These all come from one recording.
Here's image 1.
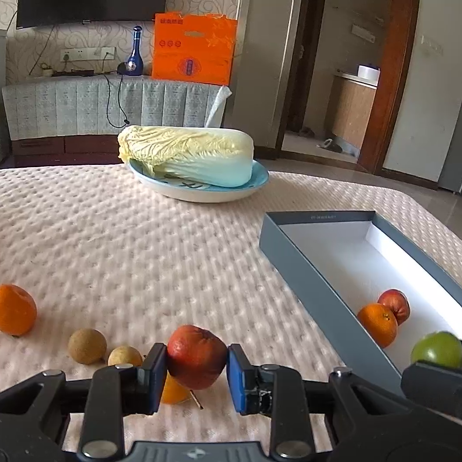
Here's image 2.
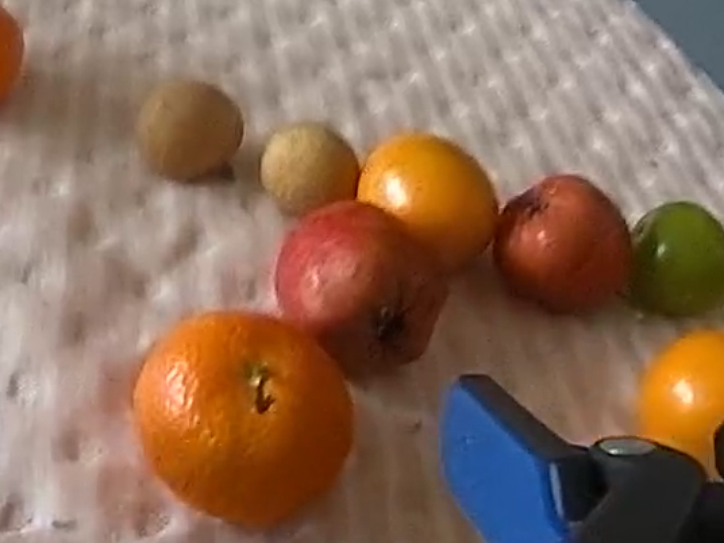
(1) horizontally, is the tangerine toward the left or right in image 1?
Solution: left
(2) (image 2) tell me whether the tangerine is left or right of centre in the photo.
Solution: left
